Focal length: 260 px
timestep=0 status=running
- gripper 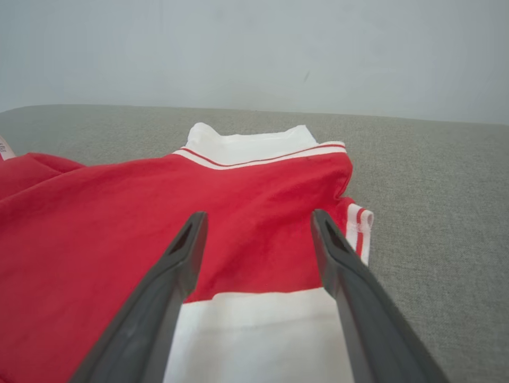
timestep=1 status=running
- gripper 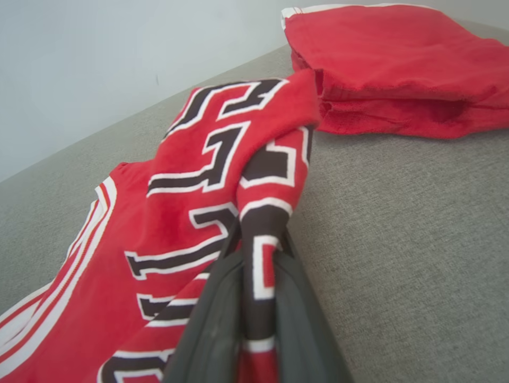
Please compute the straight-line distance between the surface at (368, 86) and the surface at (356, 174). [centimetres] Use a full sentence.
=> The surface at (368, 86) and the surface at (356, 174) sit about 5.3cm from each other.
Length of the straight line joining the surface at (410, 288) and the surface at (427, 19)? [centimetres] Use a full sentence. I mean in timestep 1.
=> From the surface at (410, 288) to the surface at (427, 19) it is 19.6cm.
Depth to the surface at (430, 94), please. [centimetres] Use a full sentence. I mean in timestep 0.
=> The camera is separated from the surface at (430, 94) by 40.0cm.
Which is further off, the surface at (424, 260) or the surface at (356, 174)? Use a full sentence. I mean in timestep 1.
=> Seen from the camera, of the surface at (424, 260) and the surface at (356, 174) the further one is the surface at (356, 174).
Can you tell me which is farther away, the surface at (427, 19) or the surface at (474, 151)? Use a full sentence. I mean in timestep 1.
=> Seen from the camera, of the surface at (427, 19) and the surface at (474, 151) the further one is the surface at (427, 19).
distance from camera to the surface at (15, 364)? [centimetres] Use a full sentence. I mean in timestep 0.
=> The z-distance from the camera to the surface at (15, 364) is 12.4cm.
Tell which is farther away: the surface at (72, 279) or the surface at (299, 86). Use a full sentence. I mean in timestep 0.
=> In terms of distance to the camera, between the surface at (72, 279) and the surface at (299, 86) the larger belongs to the surface at (299, 86).
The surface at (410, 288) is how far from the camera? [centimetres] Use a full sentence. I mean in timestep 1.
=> The surface at (410, 288) appears at a camera distance of 12.2cm.
